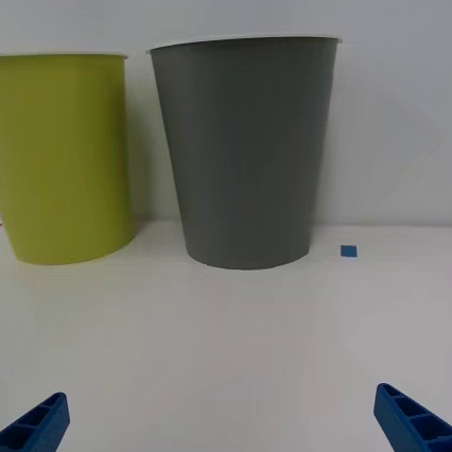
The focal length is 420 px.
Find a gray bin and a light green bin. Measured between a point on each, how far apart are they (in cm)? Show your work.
Gray bin: pixel (245, 152), depth ≈ 40.3 cm
Light green bin: pixel (59, 152), depth ≈ 45.0 cm
Difference in the image plane ≈ 19.9 cm
Depth difference = 45.0 − 40.3 = 4.7 cm
Distance = √(difference in the image plane² + depth difference²) = √(19.9² + 4.7²) = 20.4 cm
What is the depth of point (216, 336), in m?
0.34
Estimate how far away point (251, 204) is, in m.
0.43
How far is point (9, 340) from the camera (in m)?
0.35
